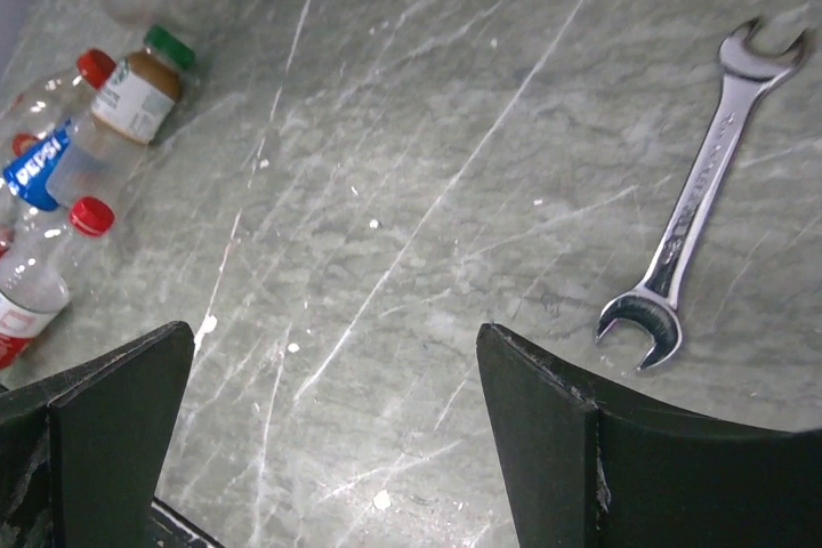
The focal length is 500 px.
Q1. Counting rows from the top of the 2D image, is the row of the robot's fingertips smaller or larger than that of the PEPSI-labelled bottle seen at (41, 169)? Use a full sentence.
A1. The row number is larger for the robot's fingertips.

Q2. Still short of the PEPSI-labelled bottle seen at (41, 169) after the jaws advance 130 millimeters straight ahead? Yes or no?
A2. Yes.

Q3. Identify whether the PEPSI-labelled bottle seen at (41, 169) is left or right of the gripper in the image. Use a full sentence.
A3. To center on the PEPSI-labelled bottle seen at (41, 169), the arm must translate left.

